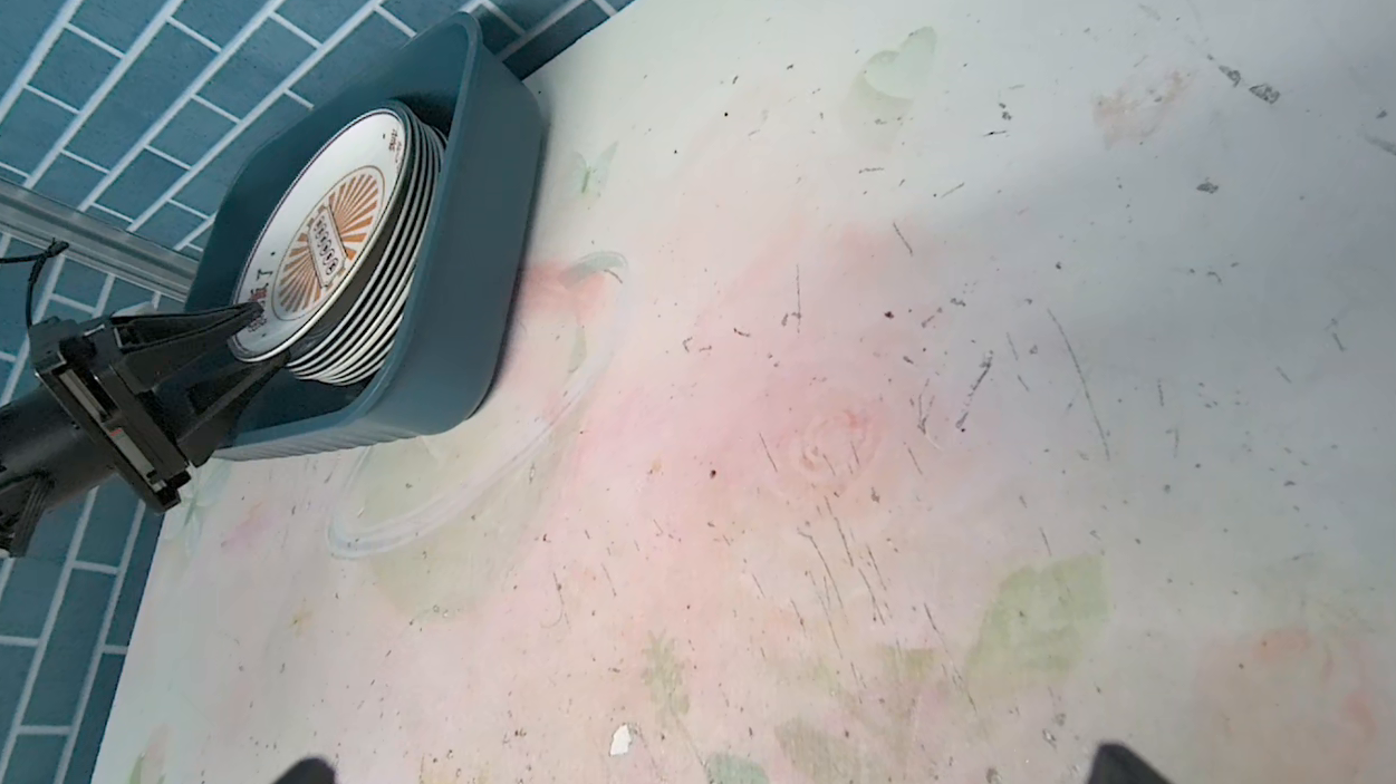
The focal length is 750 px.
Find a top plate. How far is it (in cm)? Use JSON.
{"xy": [327, 229], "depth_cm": 50.7}
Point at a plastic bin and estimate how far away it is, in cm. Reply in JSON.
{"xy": [498, 154], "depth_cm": 44.5}
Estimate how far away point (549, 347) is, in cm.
41.9
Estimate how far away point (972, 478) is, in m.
0.25
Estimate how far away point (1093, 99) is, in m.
0.27
